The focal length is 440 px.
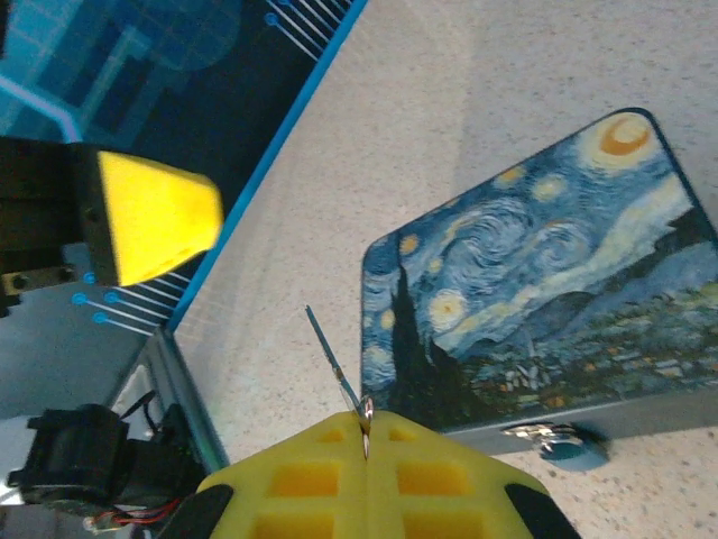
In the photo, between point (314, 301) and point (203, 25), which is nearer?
point (314, 301)

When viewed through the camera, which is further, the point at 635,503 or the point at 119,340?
the point at 119,340

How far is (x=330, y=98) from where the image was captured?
2.044ft

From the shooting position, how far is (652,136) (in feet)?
0.604

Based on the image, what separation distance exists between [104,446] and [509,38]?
528 mm

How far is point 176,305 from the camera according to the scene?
74.5cm

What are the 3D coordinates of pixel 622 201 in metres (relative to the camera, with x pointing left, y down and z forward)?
(-0.110, -0.030, 0.183)

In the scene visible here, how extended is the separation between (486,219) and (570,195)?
0.141 ft

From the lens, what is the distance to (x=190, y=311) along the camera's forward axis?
66.9 centimetres

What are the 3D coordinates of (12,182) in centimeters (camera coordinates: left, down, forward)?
(13.3, -3.5, 16.6)

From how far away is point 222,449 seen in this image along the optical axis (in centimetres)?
45.4

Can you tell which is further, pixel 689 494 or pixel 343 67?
pixel 343 67

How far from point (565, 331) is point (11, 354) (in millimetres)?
764

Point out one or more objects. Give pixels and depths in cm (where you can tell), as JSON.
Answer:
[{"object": "painted box", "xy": [539, 292], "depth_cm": 19.3}, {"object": "key", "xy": [334, 364]}, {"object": "padlock", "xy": [563, 446], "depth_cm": 19.8}]

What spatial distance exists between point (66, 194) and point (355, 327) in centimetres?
24.7

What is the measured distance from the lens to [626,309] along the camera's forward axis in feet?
0.540

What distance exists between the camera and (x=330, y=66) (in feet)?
2.201

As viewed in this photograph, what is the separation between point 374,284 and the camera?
10.73 inches
